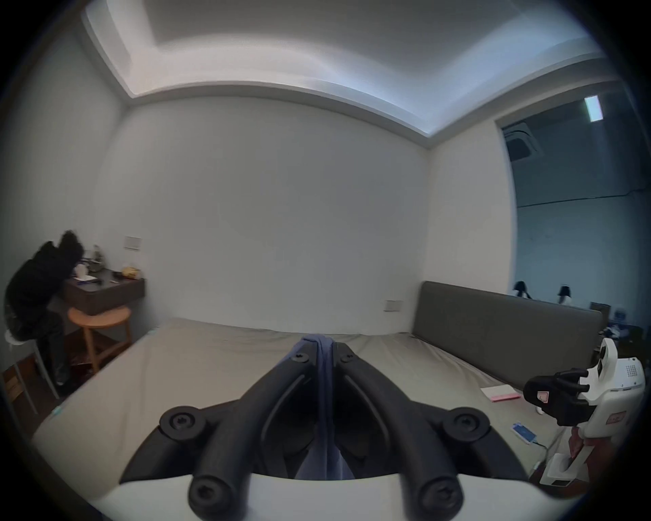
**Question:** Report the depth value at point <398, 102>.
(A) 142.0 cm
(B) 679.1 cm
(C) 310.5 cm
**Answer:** A

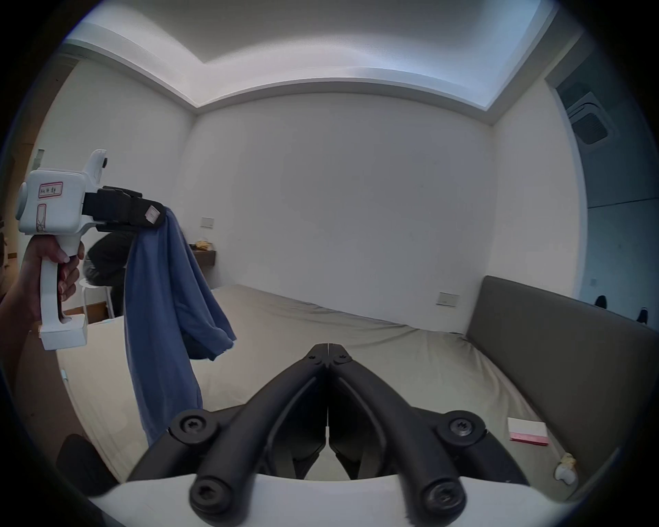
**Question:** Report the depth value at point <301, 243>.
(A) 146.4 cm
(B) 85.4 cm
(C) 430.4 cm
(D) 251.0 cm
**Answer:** A

